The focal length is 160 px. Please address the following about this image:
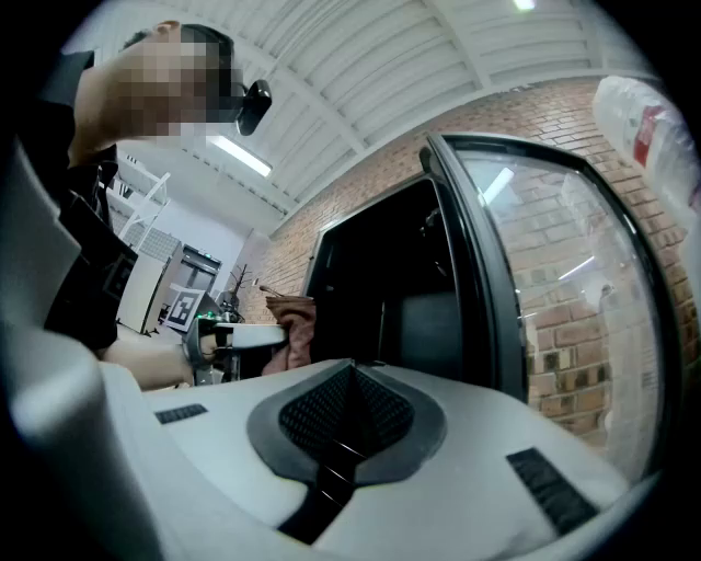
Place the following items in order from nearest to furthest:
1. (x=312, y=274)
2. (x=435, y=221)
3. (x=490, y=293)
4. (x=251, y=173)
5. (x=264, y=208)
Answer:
(x=490, y=293) → (x=435, y=221) → (x=312, y=274) → (x=251, y=173) → (x=264, y=208)

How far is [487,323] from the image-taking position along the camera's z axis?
89mm

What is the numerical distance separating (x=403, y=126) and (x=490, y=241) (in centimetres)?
175.5

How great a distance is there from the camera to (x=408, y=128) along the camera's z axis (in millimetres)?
1158

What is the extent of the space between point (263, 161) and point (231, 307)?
1948mm

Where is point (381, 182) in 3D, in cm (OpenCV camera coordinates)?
(21.8, -67.1, 107.2)

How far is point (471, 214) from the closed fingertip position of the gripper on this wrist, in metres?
0.154

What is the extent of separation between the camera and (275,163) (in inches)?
75.55

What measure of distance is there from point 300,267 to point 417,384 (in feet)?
4.428

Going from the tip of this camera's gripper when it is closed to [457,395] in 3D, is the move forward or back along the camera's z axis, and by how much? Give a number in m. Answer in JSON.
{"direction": "back", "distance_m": 0.051}

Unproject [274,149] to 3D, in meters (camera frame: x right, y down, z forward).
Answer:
(-1.007, -1.667, 1.729)

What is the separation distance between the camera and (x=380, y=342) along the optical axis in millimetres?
541

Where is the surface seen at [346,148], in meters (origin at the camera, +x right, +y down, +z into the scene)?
(-0.052, -1.490, 1.633)

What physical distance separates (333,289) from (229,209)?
2877mm

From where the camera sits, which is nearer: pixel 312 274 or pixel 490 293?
pixel 490 293

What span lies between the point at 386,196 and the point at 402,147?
3.988 feet

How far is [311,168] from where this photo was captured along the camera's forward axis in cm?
192.6

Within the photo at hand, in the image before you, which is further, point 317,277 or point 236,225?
point 236,225

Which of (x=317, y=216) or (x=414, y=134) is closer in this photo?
(x=414, y=134)

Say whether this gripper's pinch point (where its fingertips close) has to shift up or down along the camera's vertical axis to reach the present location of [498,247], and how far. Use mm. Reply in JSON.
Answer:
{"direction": "up", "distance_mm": 75}

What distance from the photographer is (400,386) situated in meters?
0.070

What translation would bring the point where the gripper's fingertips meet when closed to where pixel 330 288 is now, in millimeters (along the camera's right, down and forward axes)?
(-48, -21, 325)

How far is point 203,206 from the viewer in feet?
10.144

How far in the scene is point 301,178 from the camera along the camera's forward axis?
2.081m

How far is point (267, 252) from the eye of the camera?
2.304 metres

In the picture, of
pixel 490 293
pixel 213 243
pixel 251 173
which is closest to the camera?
pixel 490 293

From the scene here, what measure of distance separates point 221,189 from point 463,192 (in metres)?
3.221
